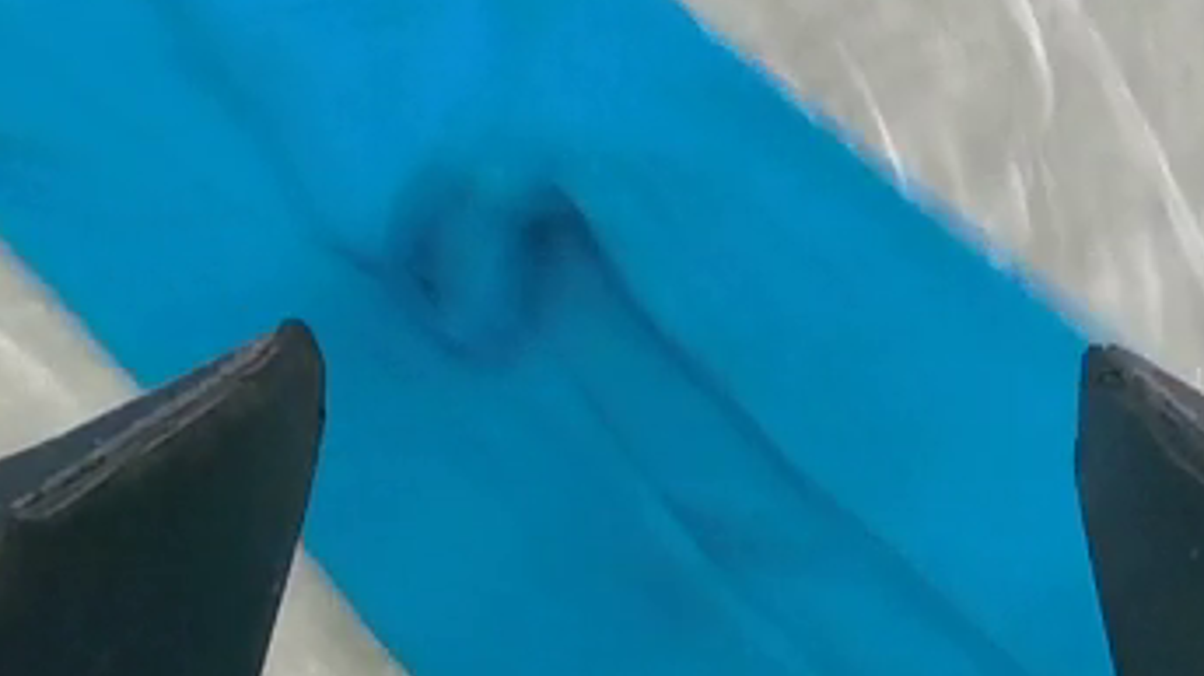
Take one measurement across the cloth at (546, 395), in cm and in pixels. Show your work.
Real span ≈ 21.4 cm
Endpoints: (346, 593), (821, 126)
Span in the image = √((821 − 346)² + (593 − 126)²) = 666 px
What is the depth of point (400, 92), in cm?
44.2
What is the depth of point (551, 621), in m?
0.376
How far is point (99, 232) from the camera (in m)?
0.406
